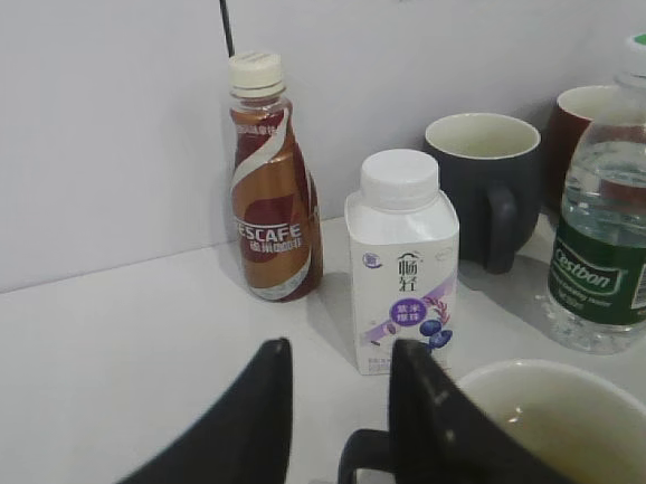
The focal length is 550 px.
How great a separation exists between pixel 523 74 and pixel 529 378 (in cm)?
32.6

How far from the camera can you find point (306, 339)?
0.35 metres

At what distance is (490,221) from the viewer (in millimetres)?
345

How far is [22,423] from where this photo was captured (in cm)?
30.7

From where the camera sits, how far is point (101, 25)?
33.9 centimetres

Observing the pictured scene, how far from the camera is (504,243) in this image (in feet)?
1.13

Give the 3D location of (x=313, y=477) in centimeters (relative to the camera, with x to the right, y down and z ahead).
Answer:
(-0.5, 11.3, 26.8)

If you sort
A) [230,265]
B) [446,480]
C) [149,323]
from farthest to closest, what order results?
[230,265], [149,323], [446,480]

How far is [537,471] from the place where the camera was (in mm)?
71

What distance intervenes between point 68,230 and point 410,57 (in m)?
0.28

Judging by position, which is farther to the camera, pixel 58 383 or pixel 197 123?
pixel 197 123

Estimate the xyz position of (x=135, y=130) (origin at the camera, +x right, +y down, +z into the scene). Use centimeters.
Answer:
(-12.8, -7.7, 37.8)

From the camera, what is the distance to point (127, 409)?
1.017 feet

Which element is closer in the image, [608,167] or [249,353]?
[608,167]

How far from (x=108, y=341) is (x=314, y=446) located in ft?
0.52

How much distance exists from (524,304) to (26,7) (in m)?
0.35

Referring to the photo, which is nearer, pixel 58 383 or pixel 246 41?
pixel 58 383

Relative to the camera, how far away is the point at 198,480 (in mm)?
69

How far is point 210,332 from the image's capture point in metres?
0.36

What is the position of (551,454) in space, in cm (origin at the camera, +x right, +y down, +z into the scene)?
(8.6, 8.0, 21.1)

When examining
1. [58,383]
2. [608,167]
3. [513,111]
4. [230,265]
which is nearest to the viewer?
[608,167]

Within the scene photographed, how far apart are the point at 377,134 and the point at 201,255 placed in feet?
0.56

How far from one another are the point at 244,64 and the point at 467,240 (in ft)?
0.61
